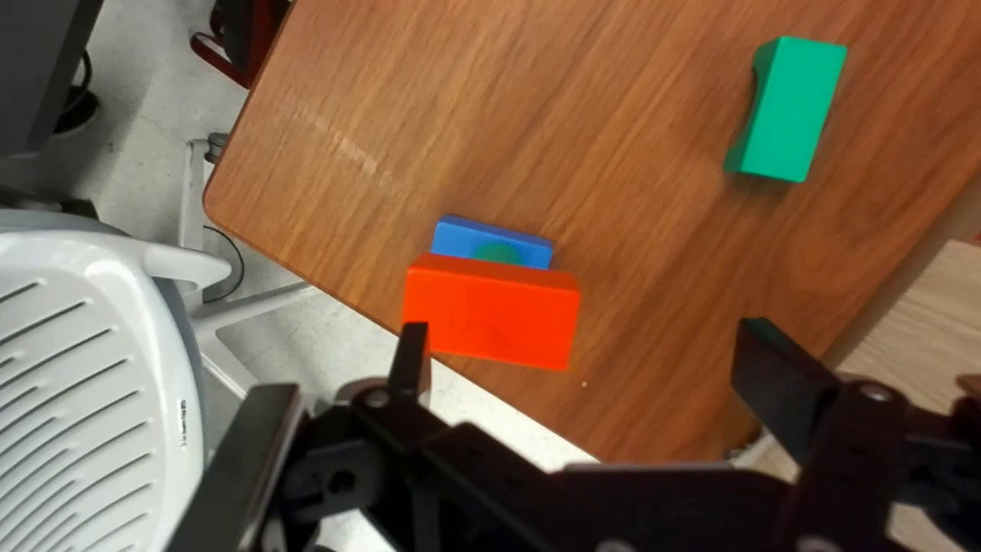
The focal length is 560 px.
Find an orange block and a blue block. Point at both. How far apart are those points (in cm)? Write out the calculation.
Orange block: at (491, 313), depth ≈ 21.8 cm
Blue block: at (457, 240), depth ≈ 27.4 cm
Gap across the image ≈ 3.6 cm
Depth gap = 27.4 - 21.8 = 5.6 cm
Straight-line distance = sqrt(gap across the image^2 + depth gap^2) = sqrt(3.6^2 + 5.6^2) = 6.7 cm
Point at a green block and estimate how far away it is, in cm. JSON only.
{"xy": [792, 110], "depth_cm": 24.8}
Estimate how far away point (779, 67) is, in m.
0.245
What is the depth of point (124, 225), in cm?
113.7
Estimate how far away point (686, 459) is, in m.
0.316
